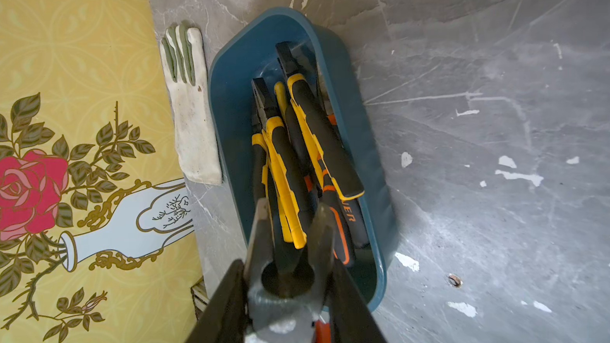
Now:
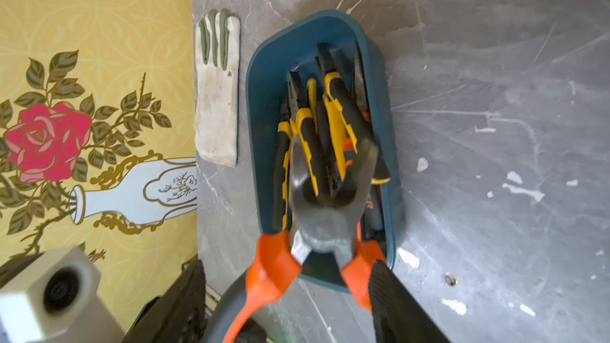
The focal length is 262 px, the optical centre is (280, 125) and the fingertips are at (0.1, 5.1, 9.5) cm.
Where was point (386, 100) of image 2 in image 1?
[356, 96]
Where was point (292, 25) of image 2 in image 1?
[241, 31]
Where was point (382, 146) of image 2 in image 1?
[354, 151]
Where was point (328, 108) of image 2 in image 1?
[296, 113]
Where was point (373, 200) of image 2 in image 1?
[354, 214]
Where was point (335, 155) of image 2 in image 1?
[312, 162]
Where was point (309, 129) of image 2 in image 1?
[281, 139]
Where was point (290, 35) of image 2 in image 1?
[244, 40]
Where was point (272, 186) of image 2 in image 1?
[253, 205]
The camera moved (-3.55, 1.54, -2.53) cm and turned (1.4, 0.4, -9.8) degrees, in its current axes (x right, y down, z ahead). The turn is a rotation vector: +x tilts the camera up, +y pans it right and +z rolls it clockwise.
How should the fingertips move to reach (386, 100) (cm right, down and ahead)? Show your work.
Same point in image 1: (356, 96)
Lens distortion: small
With the camera's turn undone = (356, 96) rotated by (-1.4, -0.4, 9.8) degrees = (357, 116)
Shift in x = 357 - 386 = -29 px
Pixels from centre = 357 - 280 = 77 px
Depth = (focal length * move right - pixels from centre * move ahead) / shift = (262 * (-3.55) - 77 * (-2.53)) / (-29) = (-930.1 - (-194.81)) / (-29) = -735.29 / (-29) = 25.4 cm
Right of the camera = (x - centre x) * depth / focal length = (386 - 280) * 25.4 / 262 = 10.3 cm
Down from the camera = (y - centre y) * depth / focal length = (100 - 125) * 25.4 / 262 = -2.4 cm
Offset = (right, down, depth) - fingertips = (10.3, -2.4, 25.4) - (0.1, 5.1, 9.5) = (10.2, -7.5, 15.9) cm
Between the fingers? no
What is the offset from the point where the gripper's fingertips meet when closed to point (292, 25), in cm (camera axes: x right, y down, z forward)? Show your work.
Same point in image 1: (241, 31)
Lens distortion: small
With the camera's turn undone = (241, 31) rotated by (-1.4, -0.4, 9.8) degrees = (255, 33)
Shift in x = 255 - 292 = -37 px
Pixels from centre = 255 - 280 = -25 px
Depth = (focal length * move right - pixels from centre * move ahead) / shift = (262 * (-3.55) - (-25) * (-2.53)) / (-37) = (-930.1 - 63.25) / (-37) = -993.35 / (-37) = 26.8 cm
Right of the camera ≈ 1.2 cm
Down from the camera ≈ -9.6 cm
Offset = (right, down, depth) - fingertips = (1.2, -9.6, 26.8) - (0.1, 5.1, 9.5) = (1.1, -14.7, 17.3) cm
Between the fingers? no
